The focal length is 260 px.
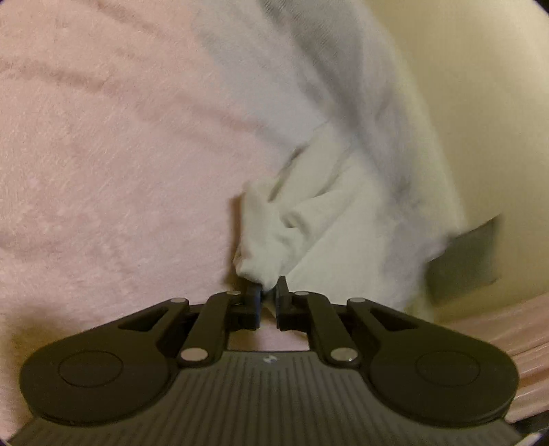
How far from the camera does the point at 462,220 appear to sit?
875mm

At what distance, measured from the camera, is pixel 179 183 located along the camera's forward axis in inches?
6.16

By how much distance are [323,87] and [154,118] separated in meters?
0.38

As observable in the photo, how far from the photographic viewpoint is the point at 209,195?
0.570 ft

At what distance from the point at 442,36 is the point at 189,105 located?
128.8 cm

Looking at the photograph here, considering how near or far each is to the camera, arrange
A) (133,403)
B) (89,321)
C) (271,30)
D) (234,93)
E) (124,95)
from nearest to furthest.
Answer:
(133,403) → (89,321) → (124,95) → (234,93) → (271,30)

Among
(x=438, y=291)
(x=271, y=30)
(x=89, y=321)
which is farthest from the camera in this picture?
(x=438, y=291)

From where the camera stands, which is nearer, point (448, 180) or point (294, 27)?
point (294, 27)

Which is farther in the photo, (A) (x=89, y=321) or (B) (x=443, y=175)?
(B) (x=443, y=175)

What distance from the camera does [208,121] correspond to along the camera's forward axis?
0.19 metres

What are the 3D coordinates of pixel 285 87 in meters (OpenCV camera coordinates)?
(0.011, -0.178, 0.311)

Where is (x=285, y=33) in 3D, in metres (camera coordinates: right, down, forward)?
(0.015, -0.348, 0.383)

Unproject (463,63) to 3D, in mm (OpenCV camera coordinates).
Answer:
(851, -711, 760)

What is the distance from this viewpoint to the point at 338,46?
1.699ft

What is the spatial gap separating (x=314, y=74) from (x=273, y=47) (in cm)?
11.9

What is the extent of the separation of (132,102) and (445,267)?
42.39 inches

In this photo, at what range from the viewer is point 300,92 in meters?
0.34

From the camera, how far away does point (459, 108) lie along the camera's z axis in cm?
83.3

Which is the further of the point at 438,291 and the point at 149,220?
the point at 438,291

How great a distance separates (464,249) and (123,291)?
3.681ft

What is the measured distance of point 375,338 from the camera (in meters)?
0.06

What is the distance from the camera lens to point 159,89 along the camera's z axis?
152 millimetres

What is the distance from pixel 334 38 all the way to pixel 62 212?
2.159 feet
